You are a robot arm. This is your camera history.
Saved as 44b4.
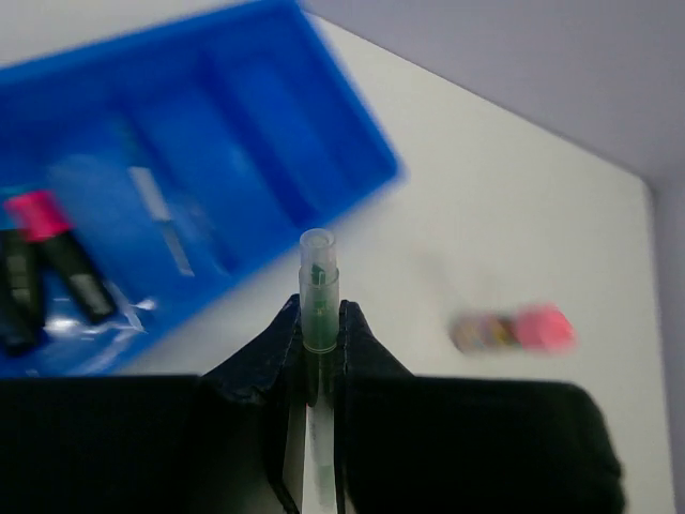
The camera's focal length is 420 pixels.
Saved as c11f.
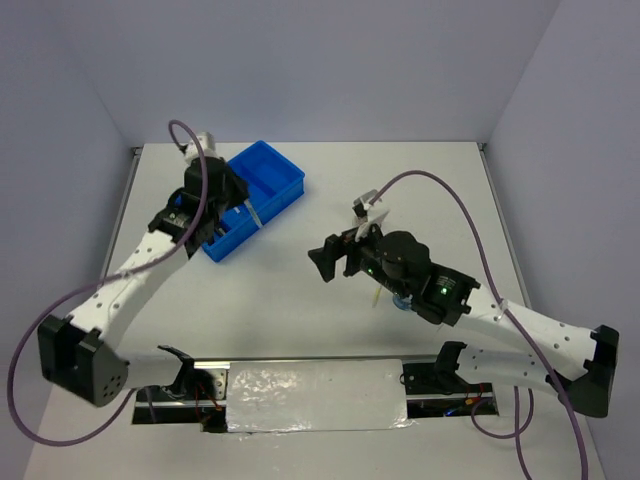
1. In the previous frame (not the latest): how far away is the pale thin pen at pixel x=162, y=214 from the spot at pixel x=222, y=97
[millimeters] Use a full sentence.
The segment joining the spot at pixel x=222, y=97 and the pale thin pen at pixel x=162, y=214 has a length of 120 mm.
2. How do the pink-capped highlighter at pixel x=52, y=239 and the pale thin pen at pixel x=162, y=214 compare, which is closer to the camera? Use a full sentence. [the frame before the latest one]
Of the two, the pink-capped highlighter at pixel x=52, y=239 and the pale thin pen at pixel x=162, y=214, the one nearest the camera is the pink-capped highlighter.
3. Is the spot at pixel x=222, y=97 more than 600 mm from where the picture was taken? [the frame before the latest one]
Nope
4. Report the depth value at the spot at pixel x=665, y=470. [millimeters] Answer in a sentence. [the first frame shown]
The distance from the camera to the spot at pixel x=665, y=470 comes out to 612 mm.
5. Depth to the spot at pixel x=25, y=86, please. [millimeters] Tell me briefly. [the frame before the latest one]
The depth of the spot at pixel x=25, y=86 is 272 mm.
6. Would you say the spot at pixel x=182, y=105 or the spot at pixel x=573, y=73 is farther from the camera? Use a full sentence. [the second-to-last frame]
Between the spot at pixel x=182, y=105 and the spot at pixel x=573, y=73, the more distant from the lens is the spot at pixel x=573, y=73.
